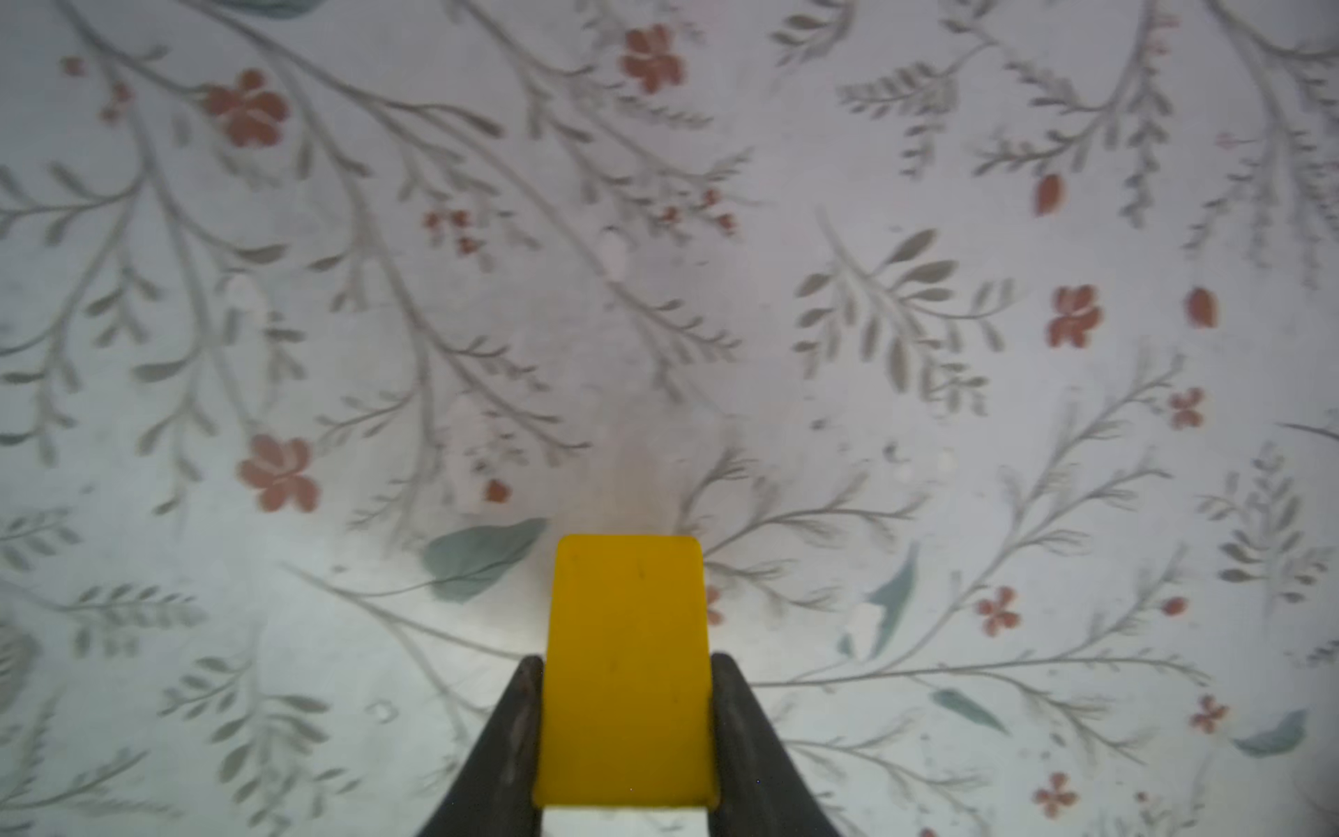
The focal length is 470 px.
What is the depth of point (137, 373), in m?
0.107
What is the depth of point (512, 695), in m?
0.081
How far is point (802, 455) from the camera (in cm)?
12.4
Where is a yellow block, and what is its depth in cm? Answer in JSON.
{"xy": [625, 716], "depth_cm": 7.9}
